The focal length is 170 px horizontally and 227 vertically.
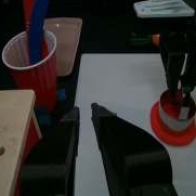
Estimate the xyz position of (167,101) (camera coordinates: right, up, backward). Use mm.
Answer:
(113, -4, -289)

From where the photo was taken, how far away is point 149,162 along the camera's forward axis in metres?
0.076

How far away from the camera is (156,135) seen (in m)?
0.300

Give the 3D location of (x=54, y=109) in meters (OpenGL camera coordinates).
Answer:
(-0.088, -0.018, -0.340)

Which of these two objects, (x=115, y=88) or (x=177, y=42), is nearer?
(x=177, y=42)

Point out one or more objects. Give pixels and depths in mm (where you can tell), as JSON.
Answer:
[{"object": "red cup", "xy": [30, 66]}, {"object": "dough", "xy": [178, 139], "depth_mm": 288}, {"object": "pink tray", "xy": [63, 38], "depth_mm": 478}, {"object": "cutter", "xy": [172, 109], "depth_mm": 280}]

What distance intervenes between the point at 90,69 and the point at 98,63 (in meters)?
0.027

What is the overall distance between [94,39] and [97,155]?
27.0 cm

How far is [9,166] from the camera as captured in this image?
0.171 metres

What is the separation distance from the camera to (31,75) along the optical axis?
0.853 ft

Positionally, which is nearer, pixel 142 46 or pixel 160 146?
pixel 160 146

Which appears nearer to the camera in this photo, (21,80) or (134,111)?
(21,80)

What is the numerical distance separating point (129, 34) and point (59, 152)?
437 millimetres

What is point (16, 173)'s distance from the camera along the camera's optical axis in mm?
172

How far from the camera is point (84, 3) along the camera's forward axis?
579mm

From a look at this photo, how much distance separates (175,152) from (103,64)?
8.24 inches

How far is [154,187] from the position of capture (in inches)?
2.96

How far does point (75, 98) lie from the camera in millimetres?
355
